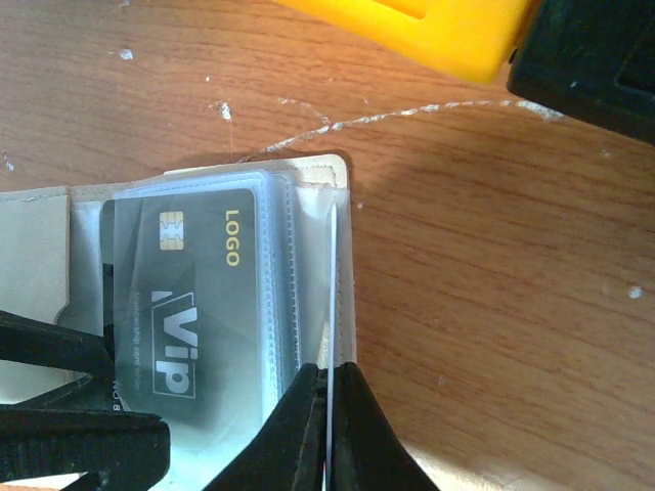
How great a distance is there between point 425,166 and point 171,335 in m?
0.085

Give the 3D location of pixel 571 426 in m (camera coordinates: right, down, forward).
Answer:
(0.058, 0.043, 0.094)

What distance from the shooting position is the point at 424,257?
0.347ft

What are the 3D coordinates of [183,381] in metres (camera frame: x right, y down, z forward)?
(-0.041, 0.039, 0.113)

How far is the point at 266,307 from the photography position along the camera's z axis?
0.106 metres

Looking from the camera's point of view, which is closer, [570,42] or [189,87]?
[570,42]

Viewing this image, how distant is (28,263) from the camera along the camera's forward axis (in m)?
0.140

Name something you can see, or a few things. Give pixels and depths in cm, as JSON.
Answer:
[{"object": "open card holder", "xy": [345, 247], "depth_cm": 11.1}]

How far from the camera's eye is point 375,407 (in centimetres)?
7.0

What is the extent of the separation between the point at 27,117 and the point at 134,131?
0.058m

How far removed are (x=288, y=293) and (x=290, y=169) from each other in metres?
0.036

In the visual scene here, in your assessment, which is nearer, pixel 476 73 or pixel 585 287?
pixel 476 73

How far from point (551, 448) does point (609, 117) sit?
77 mm

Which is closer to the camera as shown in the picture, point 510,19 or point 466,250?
point 510,19

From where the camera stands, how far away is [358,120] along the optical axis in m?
0.112

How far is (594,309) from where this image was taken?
0.092 meters

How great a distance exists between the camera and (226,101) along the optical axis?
0.416 feet

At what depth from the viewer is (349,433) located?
0.062 metres
